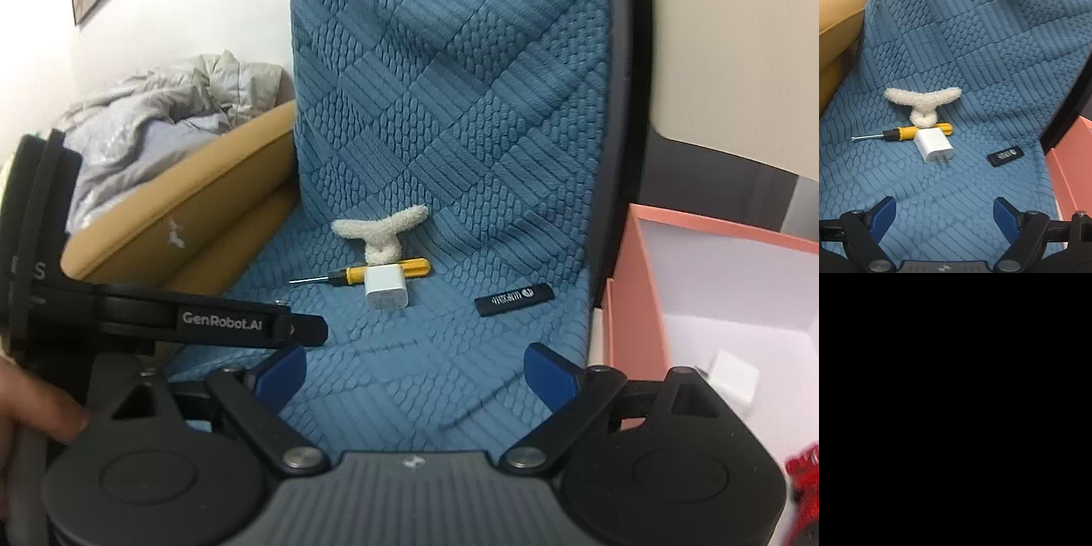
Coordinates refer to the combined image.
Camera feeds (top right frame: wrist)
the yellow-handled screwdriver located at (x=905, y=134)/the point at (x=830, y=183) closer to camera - the point at (x=830, y=183)
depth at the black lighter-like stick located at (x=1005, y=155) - 369 mm
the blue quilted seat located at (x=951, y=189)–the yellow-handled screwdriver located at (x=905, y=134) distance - 105 mm
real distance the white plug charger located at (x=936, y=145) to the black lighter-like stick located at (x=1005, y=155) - 134 mm
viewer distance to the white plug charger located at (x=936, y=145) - 300 mm
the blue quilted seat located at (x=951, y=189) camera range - 283 mm
